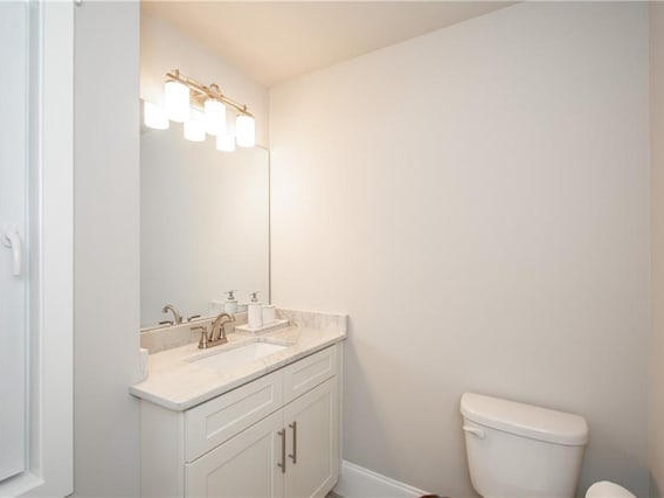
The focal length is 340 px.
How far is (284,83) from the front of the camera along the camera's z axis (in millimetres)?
2107

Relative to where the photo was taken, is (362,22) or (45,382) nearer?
(45,382)

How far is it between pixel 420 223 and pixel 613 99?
0.87 m

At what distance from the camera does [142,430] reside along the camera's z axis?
114cm

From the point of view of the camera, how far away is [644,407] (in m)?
1.27

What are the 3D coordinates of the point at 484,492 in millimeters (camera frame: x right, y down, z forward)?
(608, 973, 1354)

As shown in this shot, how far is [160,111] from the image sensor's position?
61.2 inches

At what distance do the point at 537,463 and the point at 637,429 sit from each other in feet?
1.35

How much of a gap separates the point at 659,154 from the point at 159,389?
1.85 metres

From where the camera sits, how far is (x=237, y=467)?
1.22 m

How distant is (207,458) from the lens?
110 centimetres

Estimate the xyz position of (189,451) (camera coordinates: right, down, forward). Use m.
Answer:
(-0.45, 0.64, 1.05)

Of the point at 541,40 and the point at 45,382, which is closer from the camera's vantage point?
the point at 45,382

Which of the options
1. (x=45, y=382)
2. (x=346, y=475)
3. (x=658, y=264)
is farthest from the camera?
(x=346, y=475)

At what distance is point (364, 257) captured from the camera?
6.01ft

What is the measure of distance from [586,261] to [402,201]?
806mm

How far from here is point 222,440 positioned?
116 centimetres

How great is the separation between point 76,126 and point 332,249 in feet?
4.12

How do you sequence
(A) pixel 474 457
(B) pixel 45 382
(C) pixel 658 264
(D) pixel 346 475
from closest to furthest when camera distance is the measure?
(B) pixel 45 382
(C) pixel 658 264
(A) pixel 474 457
(D) pixel 346 475

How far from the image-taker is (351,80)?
187cm

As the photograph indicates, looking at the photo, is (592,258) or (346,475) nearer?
(592,258)

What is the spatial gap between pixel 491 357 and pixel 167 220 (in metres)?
1.63

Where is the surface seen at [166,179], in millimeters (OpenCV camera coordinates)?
(-791, -333, 1607)
